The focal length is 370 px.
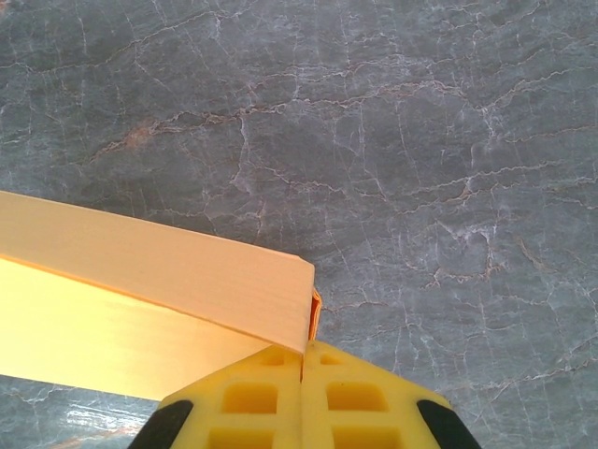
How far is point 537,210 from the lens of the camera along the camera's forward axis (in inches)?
8.58

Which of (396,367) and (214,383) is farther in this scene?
(396,367)

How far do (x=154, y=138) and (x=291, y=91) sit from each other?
0.086 metres

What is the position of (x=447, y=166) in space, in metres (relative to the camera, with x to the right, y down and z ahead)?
(0.086, -0.033, 0.218)

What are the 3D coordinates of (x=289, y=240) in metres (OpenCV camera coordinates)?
(-0.008, 0.011, 0.213)

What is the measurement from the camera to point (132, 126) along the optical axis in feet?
0.702

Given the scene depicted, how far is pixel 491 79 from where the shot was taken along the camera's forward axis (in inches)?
8.70

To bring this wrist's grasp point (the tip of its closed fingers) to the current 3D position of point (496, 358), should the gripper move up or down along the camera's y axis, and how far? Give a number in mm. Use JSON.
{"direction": "down", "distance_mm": 45}

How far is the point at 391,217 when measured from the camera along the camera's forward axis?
21.5 cm

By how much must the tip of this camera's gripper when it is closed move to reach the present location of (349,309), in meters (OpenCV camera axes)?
(0.027, 0.016, 0.119)

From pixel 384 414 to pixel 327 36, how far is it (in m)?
0.215

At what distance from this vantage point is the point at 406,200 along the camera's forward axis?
21.6 cm

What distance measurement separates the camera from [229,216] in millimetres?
213

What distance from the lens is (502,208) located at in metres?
0.217

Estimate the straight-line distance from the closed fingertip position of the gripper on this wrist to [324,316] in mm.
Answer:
120

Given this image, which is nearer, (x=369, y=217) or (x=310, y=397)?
(x=310, y=397)

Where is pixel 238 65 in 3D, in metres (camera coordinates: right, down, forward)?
(-0.038, -0.093, 0.217)

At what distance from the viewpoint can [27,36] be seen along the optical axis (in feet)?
0.705

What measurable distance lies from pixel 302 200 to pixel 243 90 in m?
0.075

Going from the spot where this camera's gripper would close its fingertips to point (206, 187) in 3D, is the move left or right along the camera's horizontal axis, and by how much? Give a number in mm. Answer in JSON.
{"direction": "left", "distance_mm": 56}

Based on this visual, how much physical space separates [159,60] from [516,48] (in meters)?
0.217

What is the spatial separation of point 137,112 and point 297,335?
0.605 feet

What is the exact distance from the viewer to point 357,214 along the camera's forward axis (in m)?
0.215

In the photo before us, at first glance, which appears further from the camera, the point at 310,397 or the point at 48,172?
the point at 48,172

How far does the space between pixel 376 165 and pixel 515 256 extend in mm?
99
